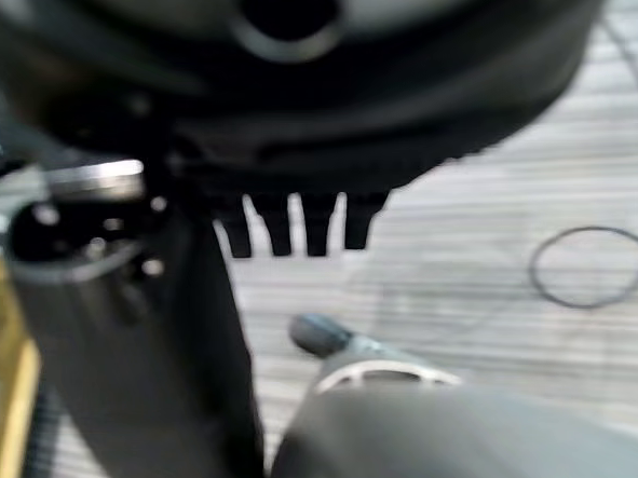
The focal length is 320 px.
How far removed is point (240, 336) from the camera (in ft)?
0.26

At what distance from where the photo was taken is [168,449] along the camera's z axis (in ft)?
0.23

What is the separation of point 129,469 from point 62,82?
3.07 inches

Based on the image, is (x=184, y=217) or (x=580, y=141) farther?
(x=580, y=141)

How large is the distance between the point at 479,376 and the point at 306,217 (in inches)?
20.56

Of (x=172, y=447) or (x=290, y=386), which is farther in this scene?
(x=290, y=386)

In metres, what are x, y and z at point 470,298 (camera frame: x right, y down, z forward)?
(0.258, 0.102, 0.556)

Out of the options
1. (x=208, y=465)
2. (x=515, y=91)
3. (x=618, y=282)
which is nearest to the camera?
(x=515, y=91)

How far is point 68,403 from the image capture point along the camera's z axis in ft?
0.19

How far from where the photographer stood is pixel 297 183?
6.7 cm

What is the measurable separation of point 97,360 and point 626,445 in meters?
0.14

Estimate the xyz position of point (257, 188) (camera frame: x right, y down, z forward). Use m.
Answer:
(-0.013, -0.011, 0.068)

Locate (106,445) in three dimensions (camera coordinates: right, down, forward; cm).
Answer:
(-4.5, 4.4, 6.5)

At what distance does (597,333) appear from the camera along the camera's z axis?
0.50 m

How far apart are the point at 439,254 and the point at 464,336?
147 millimetres

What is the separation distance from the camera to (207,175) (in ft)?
0.20

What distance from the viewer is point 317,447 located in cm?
10.4

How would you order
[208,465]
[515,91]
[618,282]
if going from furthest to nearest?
[618,282], [208,465], [515,91]

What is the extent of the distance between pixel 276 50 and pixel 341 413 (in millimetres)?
115

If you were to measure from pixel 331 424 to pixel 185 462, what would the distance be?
5.5cm

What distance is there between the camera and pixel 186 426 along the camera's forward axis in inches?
2.64

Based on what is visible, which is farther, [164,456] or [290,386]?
[290,386]

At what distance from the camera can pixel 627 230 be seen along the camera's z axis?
52.8 centimetres
